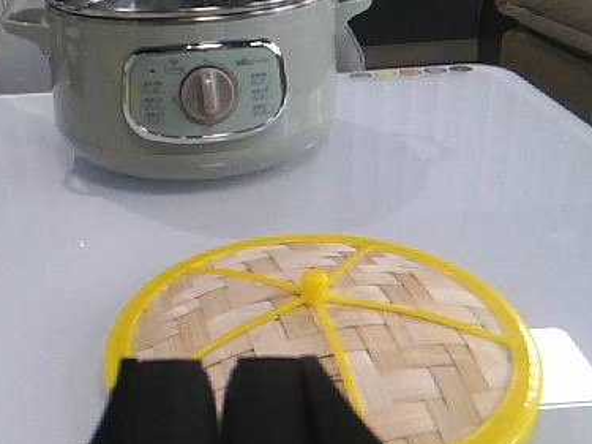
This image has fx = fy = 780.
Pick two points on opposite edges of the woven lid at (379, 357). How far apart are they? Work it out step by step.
Real size ~ 21.5 cm
Opposite edges: (152, 280), (536, 411)
Apparent size = sqrt((536 - 152)**2 + (411 - 280)**2) = 406 px
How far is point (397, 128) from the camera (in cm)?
72.0
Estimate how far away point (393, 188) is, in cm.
60.4
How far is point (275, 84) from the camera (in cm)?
57.4
